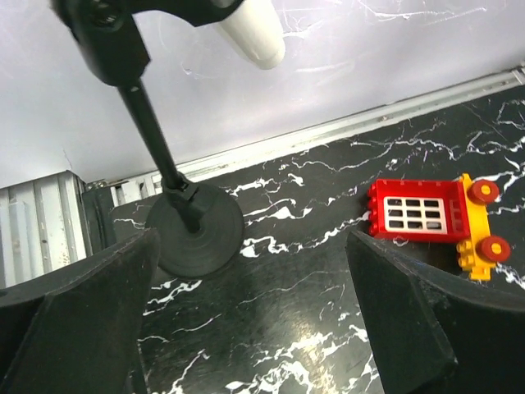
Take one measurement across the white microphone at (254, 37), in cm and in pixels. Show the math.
Actual span ≈ 2.9 cm
Opposite edges: (241, 49), (278, 17)
Span in pixels = √((278 − 241)² + (49 − 17)²) = 49 px
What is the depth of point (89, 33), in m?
0.11
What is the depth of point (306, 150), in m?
0.42
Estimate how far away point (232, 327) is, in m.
0.34
